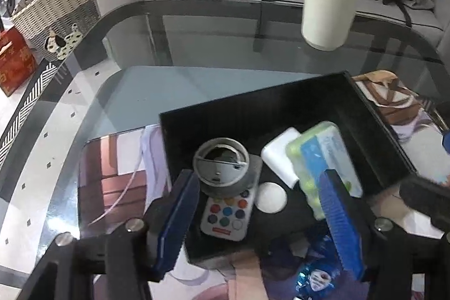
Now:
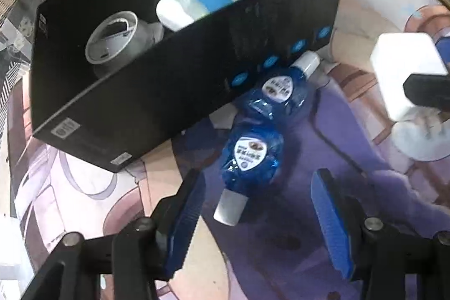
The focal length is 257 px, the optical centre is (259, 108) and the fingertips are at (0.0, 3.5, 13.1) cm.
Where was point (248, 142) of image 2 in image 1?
[319, 273]
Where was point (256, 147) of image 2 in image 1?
[324, 277]
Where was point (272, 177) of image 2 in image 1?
[328, 293]
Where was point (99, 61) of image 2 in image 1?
[211, 184]
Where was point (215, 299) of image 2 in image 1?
out of view
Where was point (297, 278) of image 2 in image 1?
out of view
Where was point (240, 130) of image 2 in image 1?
[315, 264]
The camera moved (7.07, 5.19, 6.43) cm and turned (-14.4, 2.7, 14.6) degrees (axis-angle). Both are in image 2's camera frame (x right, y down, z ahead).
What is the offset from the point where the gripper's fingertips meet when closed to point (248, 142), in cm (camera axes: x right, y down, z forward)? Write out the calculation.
In image 1: (319, 273)
Lens distortion: too large to triangulate
Depth ≈ 13.1 cm
Right of the camera = (x − centre x) × depth / focal length = (248 − 259) × 13.1 / 257 = -0.6 cm
Down from the camera = (y − centre y) × depth / focal length = (142 − 108) × 13.1 / 257 = 1.7 cm
From the fingertips = (right, down, depth) − fingertips = (-0.6, 1.7, 13.1) − (0.0, 3.5, 13.1) = (-0.6, -1.8, 0.0) cm
Between the fingers? maybe
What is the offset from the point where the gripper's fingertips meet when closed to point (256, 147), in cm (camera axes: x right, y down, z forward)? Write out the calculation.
In image 1: (324, 277)
Lens distortion: too large to triangulate
Depth ≈ 13.0 cm
Right of the camera = (x − centre x) × depth / focal length = (256 − 259) × 13.0 / 257 = -0.2 cm
Down from the camera = (y − centre y) × depth / focal length = (147 − 108) × 13.0 / 257 = 2.0 cm
From the fingertips = (right, down, depth) − fingertips = (-0.2, 2.0, 13.0) − (0.0, 3.5, 13.1) = (-0.2, -1.5, -0.1) cm
Between the fingers? maybe
